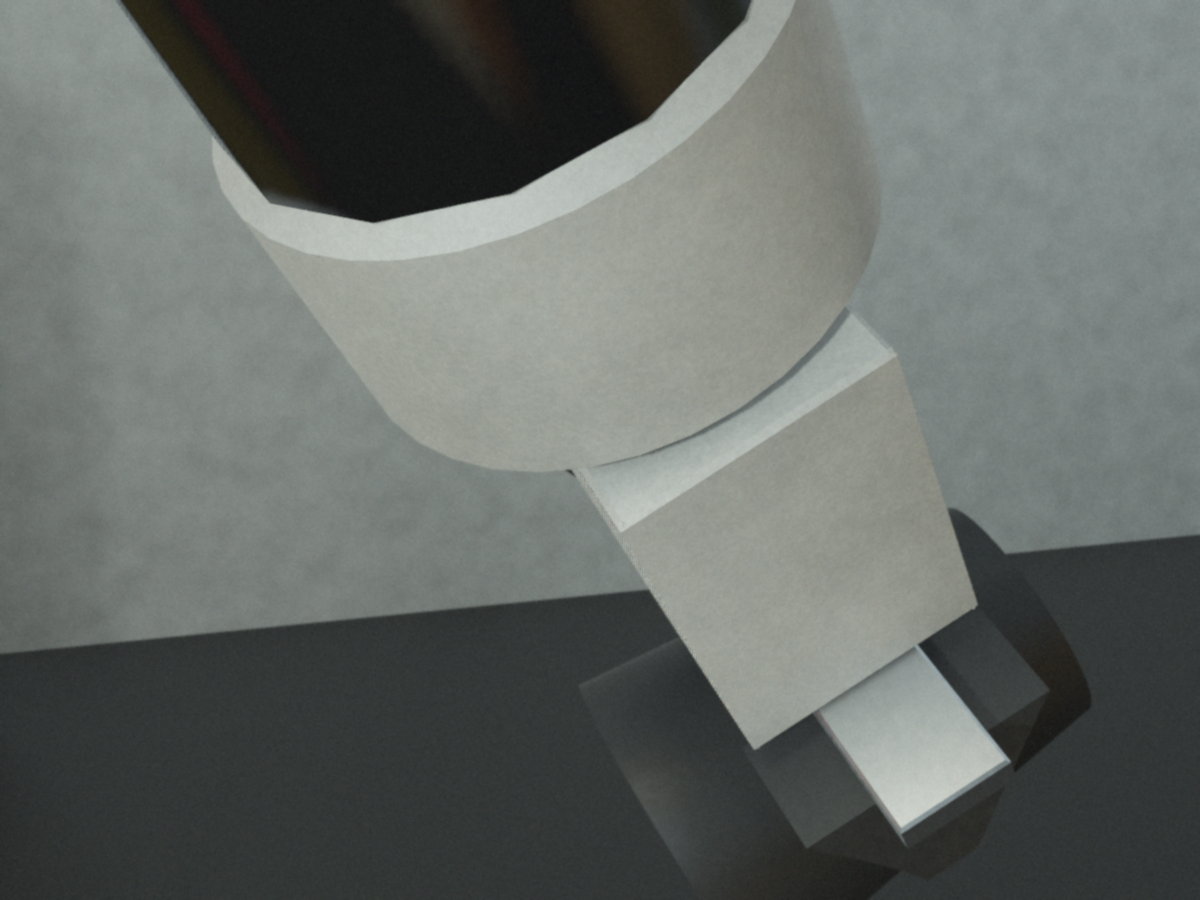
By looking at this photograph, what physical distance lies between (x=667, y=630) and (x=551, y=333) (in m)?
2.733

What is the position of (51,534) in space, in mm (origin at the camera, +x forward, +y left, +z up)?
(2675, 951, -147)

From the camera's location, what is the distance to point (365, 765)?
94.92 inches

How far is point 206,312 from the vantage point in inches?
102.94

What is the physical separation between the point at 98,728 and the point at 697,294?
2519mm

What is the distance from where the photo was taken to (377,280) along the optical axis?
0.515ft

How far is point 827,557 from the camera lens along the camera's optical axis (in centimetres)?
19.5

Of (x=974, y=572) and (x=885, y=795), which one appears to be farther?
(x=974, y=572)

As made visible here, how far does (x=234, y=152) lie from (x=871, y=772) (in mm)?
117

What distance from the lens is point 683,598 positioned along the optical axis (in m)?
0.188

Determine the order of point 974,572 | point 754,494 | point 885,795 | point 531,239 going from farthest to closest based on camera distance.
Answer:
point 974,572
point 885,795
point 754,494
point 531,239

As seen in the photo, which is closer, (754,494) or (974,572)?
(754,494)

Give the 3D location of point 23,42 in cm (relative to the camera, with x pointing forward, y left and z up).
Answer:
(239.6, 89.6, 63.3)

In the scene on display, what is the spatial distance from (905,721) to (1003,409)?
3.000 metres

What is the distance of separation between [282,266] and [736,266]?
0.050 metres

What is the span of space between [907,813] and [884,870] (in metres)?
0.081

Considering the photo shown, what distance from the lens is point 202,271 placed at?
8.495 ft

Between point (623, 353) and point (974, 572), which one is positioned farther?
point (974, 572)

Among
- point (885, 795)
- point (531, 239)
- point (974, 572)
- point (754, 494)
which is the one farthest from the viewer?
point (974, 572)

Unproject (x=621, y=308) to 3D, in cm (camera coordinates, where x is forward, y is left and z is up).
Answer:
(15.8, -0.2, 1.5)

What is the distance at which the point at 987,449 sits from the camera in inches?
123.28

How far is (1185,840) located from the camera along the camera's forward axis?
227.2cm

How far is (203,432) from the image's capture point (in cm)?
268.5
